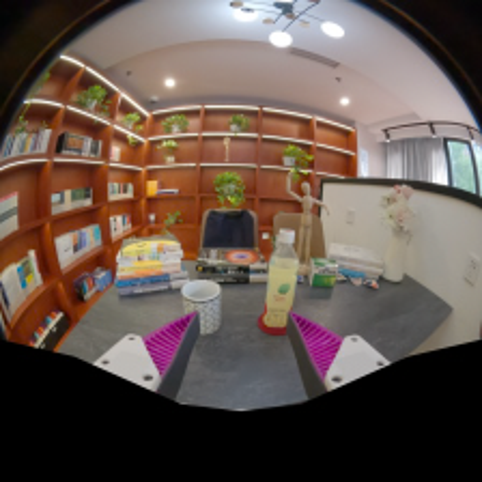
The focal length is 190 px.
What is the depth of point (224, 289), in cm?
54.1
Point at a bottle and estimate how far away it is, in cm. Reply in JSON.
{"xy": [282, 263], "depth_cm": 32.9}
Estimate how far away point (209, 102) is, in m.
2.051
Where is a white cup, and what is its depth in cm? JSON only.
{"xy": [201, 302], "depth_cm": 32.9}
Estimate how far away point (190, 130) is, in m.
2.276
